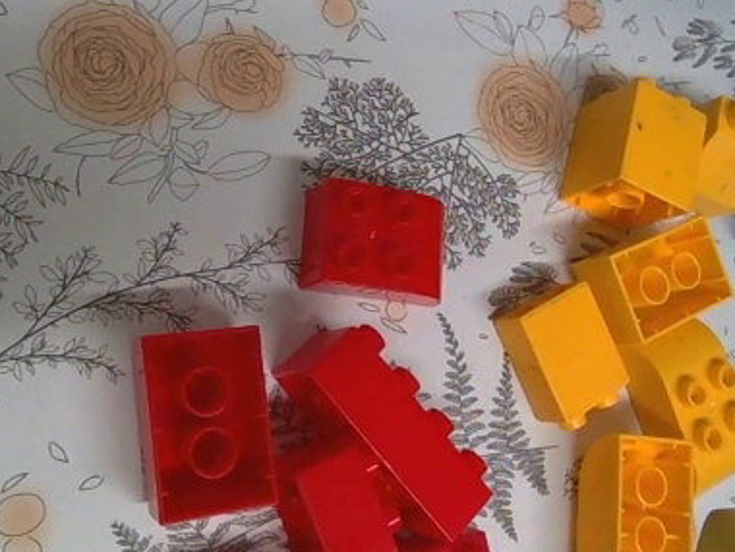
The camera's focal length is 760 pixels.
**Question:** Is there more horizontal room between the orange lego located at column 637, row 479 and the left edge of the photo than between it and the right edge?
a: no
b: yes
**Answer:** b

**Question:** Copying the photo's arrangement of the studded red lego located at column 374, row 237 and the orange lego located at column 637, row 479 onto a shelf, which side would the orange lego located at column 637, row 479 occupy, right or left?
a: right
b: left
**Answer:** a

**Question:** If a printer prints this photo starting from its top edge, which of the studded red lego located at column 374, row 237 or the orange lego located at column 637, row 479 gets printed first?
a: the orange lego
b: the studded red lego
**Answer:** b

